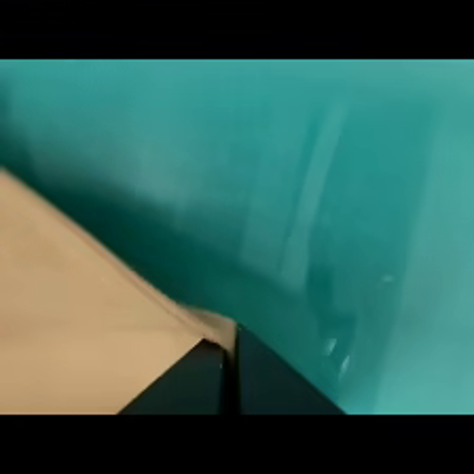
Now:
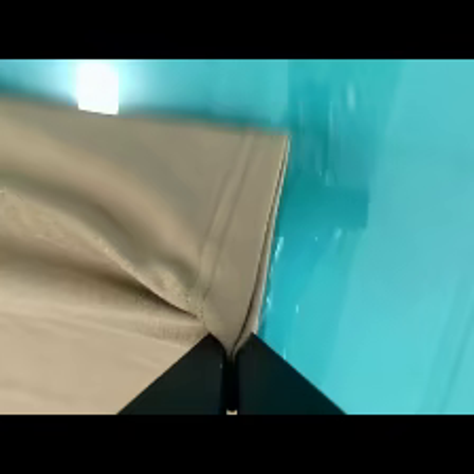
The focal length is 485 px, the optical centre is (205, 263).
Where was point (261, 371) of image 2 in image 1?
on the gripper
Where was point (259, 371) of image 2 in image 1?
on the gripper
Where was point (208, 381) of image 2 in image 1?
on the gripper
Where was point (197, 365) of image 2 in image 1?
on the gripper
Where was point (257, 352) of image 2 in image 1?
on the gripper
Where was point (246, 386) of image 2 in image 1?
on the gripper
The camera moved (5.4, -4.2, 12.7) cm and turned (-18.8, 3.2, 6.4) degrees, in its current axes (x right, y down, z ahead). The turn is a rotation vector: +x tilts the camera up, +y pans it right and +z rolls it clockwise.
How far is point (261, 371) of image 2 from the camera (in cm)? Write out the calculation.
Same point in image 1: it moves with the camera, so can't triangulate
Estimated depth ≈ 12.6 cm
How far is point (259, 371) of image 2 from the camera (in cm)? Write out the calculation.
Same point in image 1: it moves with the camera, so can't triangulate
Estimated depth ≈ 12.6 cm
